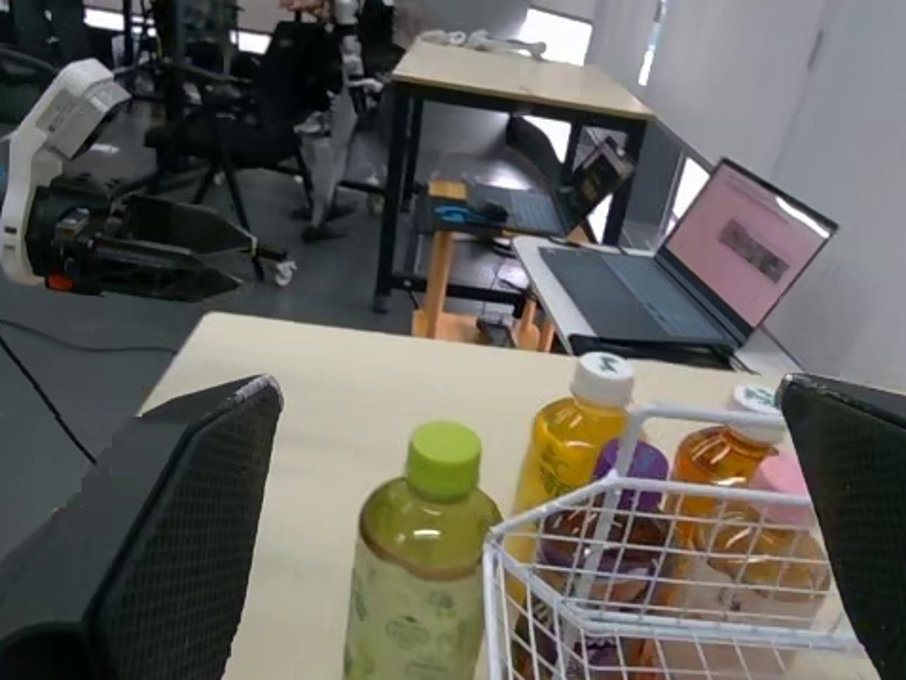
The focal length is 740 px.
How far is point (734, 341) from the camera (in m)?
1.085
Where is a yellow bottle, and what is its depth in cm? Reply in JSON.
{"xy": [571, 430], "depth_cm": 38.6}
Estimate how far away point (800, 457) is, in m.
0.101
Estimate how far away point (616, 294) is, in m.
1.185
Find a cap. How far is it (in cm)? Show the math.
Location: (444, 449)
Edge pixels: (439, 499), (447, 424)
Size in the image = sqrt((447 - 439)^2 + (499 - 424)^2) = 75 px
Actual size ≈ 3.2 cm
Distance = focal length * actual size / size in the image = 740 * 3.2 / 75 = 31.6 cm
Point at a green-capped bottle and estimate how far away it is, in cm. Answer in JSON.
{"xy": [414, 633], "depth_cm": 31.4}
